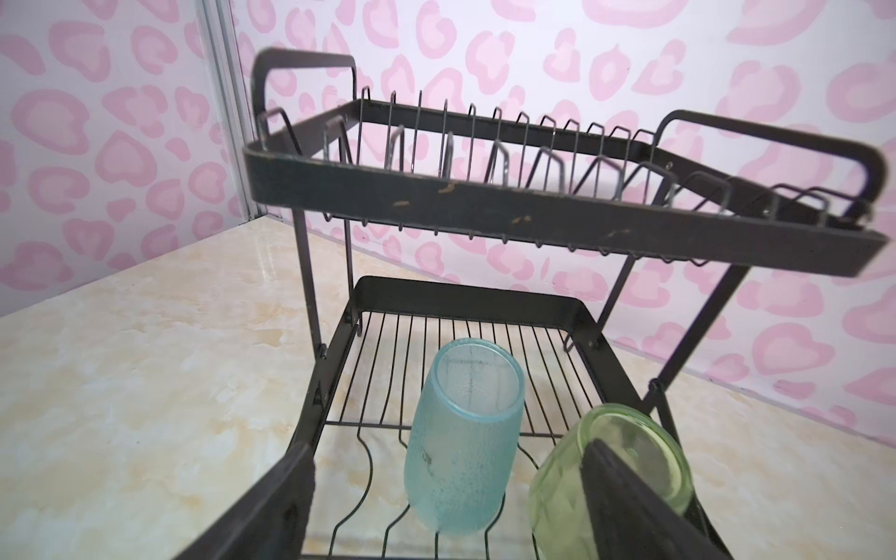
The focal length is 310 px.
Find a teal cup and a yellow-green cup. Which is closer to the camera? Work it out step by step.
Teal cup: pixel (463, 437), depth: about 17.5 cm
Yellow-green cup: pixel (558, 485), depth: about 20.7 cm
Comparison: 17.5 < 20.7
Closer to the camera: teal cup
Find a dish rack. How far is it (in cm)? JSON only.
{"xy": [558, 209], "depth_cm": 11.9}
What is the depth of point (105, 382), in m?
0.307
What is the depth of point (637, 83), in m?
0.348
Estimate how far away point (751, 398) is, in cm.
39.1
